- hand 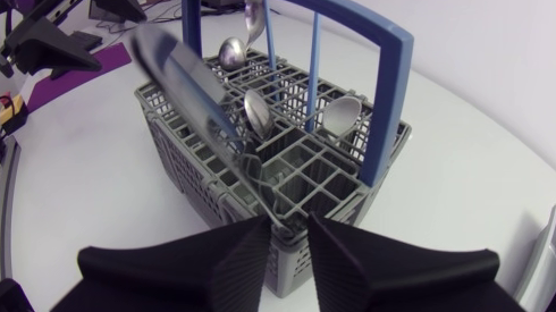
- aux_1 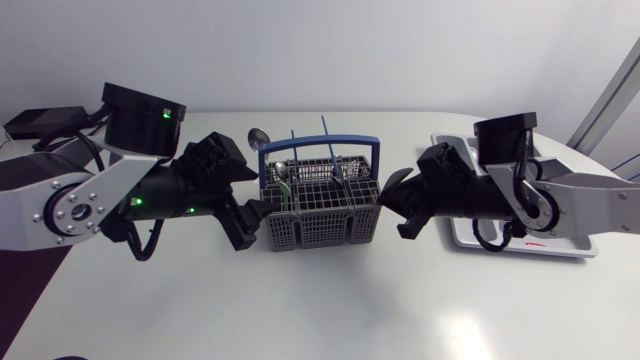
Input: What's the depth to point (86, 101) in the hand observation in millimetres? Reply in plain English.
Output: Maybe 438 millimetres.
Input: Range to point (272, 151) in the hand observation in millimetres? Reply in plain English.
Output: Somewhere near 171 millimetres.
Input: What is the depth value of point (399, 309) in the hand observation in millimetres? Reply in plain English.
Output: About 37 millimetres.
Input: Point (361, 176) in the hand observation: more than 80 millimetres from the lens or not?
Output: yes
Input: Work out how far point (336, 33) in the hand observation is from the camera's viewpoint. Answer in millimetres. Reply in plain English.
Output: It's about 714 millimetres away.
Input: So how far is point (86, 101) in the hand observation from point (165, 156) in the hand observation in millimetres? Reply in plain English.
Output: Estimated: 378 millimetres.
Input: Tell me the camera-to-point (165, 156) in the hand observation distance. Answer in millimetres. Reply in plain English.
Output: I'd estimate 243 millimetres.
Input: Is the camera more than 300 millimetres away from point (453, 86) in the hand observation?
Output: yes
